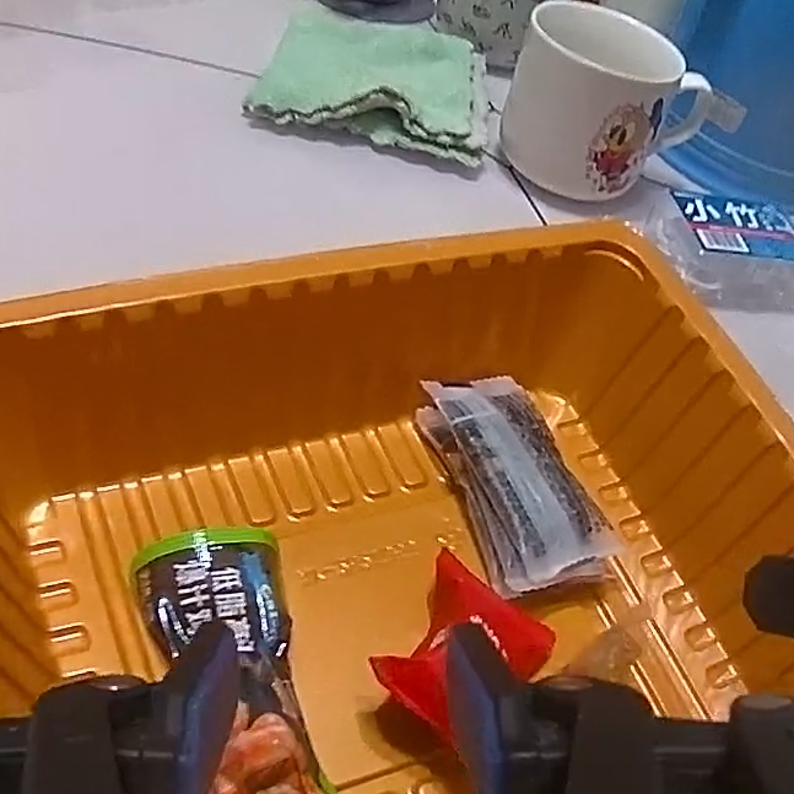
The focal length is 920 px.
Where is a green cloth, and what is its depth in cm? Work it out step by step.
Position in the image: (385, 82)
Edge pixels: (273, 58), (484, 103)
Span in the image = √((484 - 273)² + (103 - 58)²) = 216 px
Actual span ≈ 12.0 cm
Depth = focal length · actual span / span in the image = 920 · 12.0 / 216 = 51.1 cm
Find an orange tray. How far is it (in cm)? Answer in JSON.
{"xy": [65, 432], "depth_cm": 28.6}
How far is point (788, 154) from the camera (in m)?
0.477
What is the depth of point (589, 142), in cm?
42.9
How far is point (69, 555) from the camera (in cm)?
28.5
